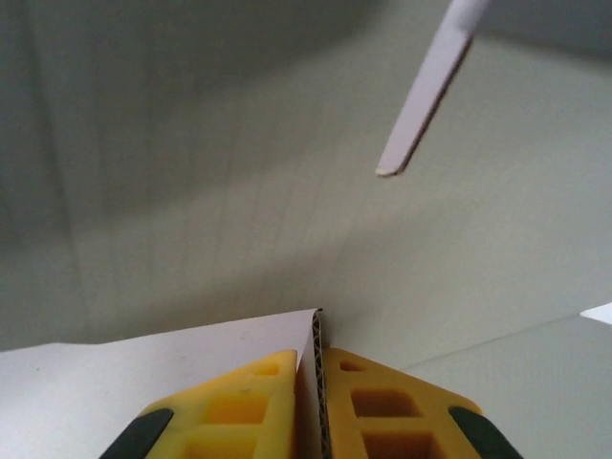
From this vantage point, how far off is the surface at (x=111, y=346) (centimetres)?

Around 15.4 centimetres.

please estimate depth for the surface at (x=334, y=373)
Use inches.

3.0 inches from the camera.

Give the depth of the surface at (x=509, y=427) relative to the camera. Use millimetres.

I'd say 180 millimetres.

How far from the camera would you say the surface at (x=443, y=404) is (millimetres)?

It's roughly 64 millimetres from the lens.

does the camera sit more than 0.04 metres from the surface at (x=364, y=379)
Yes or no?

yes

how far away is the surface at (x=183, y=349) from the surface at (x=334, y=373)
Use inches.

roughly 4.1 inches

